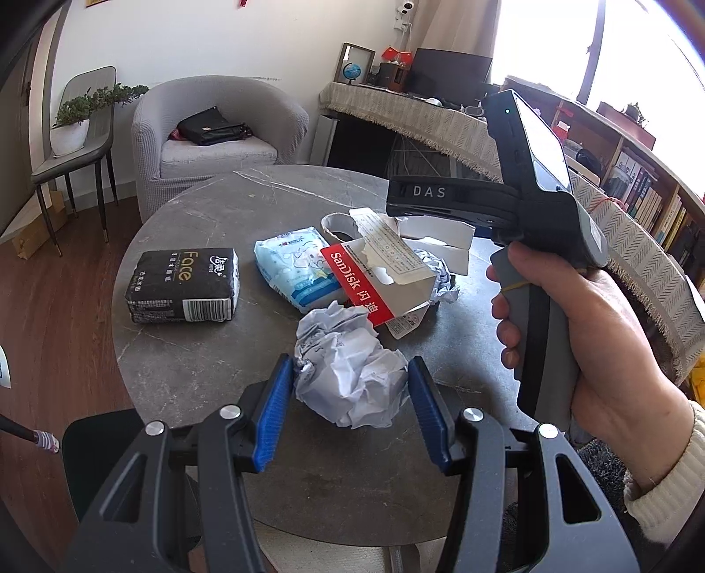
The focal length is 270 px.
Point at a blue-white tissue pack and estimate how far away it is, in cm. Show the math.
Pixel: (292, 265)
Edge pixels: (268, 283), (325, 262)
Apparent size = sqrt((325 - 268)**2 + (283 - 262)**2) = 61 px
True size ~ 4.4 cm
Depth = focal length * true size / apparent size = 270 * 4.4 / 61 = 19.5 cm
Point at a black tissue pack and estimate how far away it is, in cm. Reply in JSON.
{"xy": [192, 285], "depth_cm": 14.0}
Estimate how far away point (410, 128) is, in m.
0.997
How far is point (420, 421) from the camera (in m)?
0.090
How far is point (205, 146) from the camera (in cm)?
85.7
